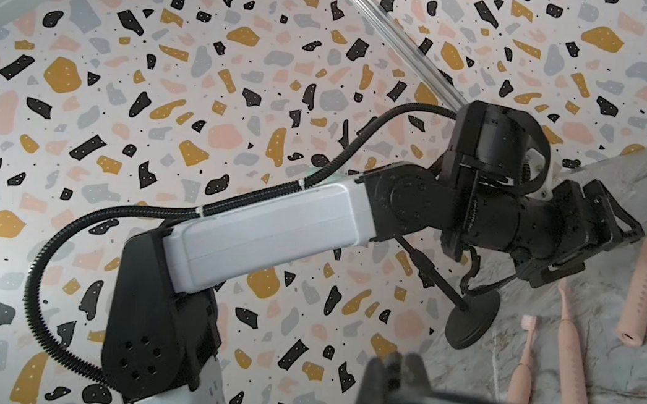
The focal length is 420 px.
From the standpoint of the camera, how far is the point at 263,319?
812 millimetres

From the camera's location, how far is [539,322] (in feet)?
1.821

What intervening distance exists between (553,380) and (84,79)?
2.866ft

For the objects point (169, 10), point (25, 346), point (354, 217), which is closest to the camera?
point (354, 217)

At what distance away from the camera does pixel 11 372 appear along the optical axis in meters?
0.747

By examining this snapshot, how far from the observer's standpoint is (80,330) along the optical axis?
2.523 feet

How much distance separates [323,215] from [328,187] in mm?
23

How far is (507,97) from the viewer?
79.6cm

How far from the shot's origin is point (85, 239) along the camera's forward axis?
787mm

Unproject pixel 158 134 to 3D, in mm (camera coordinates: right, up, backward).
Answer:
(-297, 122, -828)

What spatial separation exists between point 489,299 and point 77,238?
2.263ft

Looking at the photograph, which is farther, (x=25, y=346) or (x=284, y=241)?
(x=25, y=346)

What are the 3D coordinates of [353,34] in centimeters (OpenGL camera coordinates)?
(6.9, 35.2, -90.3)

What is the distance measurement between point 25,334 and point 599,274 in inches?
33.28

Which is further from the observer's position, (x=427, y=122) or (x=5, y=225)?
(x=427, y=122)

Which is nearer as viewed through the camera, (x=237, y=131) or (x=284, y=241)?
(x=284, y=241)

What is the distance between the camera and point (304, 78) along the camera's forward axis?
87.9 centimetres

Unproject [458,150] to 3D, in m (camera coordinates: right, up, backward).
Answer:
(0.122, 0.044, -0.360)

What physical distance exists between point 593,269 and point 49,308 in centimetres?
82.1

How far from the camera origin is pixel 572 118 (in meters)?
0.708

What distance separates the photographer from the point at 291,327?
0.817m

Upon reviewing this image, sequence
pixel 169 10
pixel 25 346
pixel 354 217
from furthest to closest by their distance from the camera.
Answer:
pixel 169 10
pixel 25 346
pixel 354 217

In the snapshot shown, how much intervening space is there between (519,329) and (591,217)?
0.267m
